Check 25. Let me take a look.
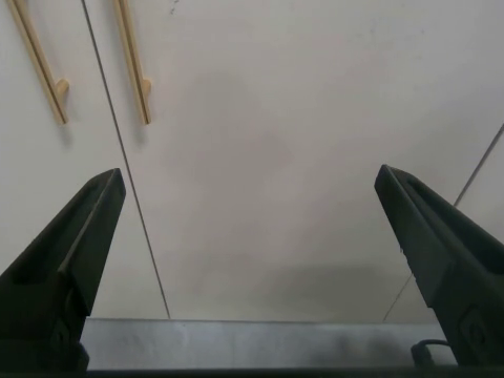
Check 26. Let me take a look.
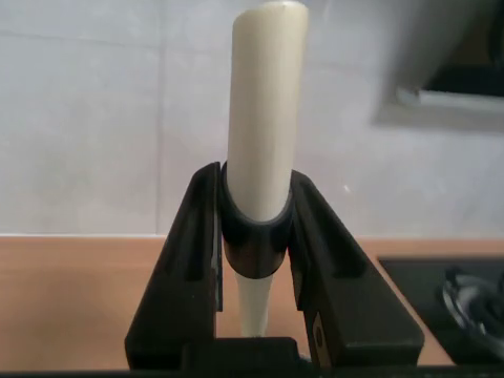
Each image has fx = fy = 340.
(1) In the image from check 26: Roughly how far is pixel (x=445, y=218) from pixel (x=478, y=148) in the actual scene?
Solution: Roughly 199 millimeters.
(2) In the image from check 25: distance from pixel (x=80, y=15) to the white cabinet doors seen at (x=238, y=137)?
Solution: roughly 165 millimeters
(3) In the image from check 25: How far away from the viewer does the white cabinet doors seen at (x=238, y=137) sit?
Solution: Roughly 333 millimeters from the viewpoint.
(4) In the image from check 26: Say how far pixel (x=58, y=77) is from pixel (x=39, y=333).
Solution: They're about 403 millimeters apart.
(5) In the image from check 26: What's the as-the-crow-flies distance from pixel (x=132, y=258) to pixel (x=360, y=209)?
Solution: Best guess: 532 millimeters.
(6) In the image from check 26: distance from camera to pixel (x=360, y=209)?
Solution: 835 millimeters from the camera.
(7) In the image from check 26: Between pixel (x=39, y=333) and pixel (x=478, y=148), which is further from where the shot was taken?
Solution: Probably pixel (x=478, y=148).
